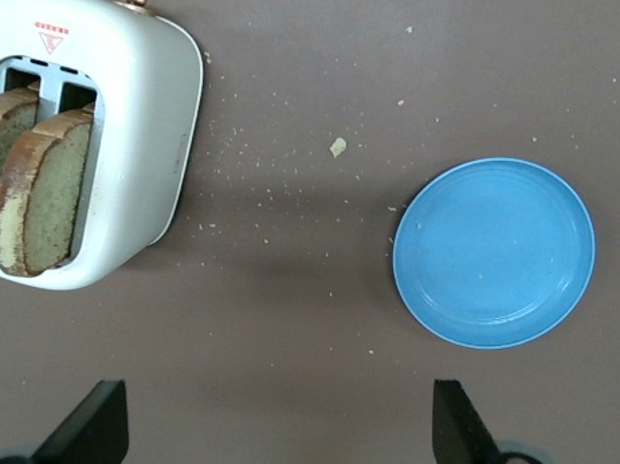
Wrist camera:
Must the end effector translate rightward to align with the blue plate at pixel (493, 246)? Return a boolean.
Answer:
True
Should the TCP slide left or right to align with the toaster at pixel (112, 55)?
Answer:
Left.
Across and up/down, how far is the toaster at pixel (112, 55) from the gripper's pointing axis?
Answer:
Left 0.129 meters and up 0.140 meters.
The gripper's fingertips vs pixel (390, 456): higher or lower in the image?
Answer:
Higher.
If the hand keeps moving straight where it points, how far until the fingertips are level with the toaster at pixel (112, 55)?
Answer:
About 0.204 meters.
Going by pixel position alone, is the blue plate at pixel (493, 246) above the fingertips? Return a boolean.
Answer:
True.
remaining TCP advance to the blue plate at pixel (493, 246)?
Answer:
About 0.363 meters.
